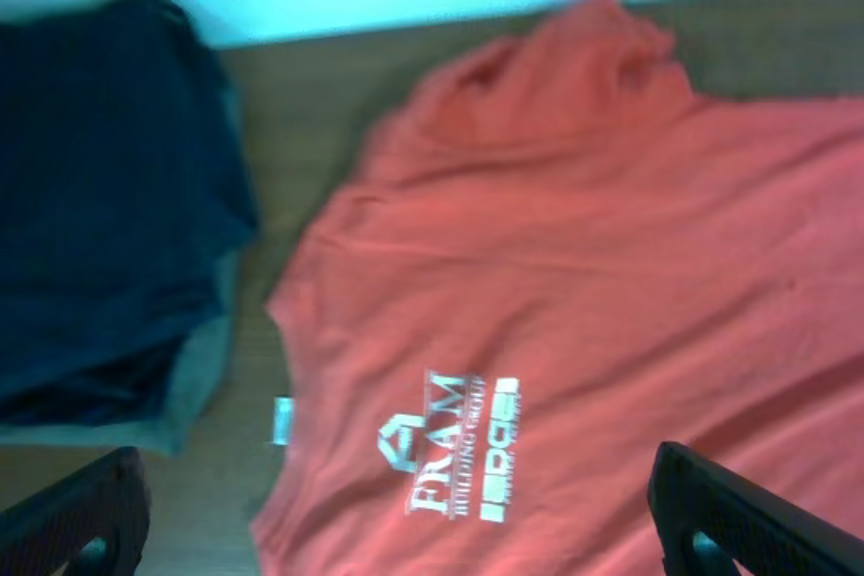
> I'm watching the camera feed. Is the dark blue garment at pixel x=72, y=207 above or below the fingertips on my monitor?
The dark blue garment at pixel x=72, y=207 appears above the fingertips in the shot.
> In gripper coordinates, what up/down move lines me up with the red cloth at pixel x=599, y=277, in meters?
The TCP, moving up or down in the gripper's own frame to center on the red cloth at pixel x=599, y=277, needs to go 0.077 meters down.
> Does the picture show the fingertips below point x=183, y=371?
Yes.
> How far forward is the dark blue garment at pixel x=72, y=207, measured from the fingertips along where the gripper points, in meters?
0.272 meters from the fingertips.
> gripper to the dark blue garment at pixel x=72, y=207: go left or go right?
It's left for the dark blue garment at pixel x=72, y=207.
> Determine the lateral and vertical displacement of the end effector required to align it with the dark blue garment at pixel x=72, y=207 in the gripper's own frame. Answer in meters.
In the gripper's frame, pointing the fingers straight at the dark blue garment at pixel x=72, y=207 calls for a shift of 0.227 meters to the left and 0.033 meters down.
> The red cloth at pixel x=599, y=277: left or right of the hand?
I'd say right.
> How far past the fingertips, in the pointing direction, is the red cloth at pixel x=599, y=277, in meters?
Approx. 0.253 meters.
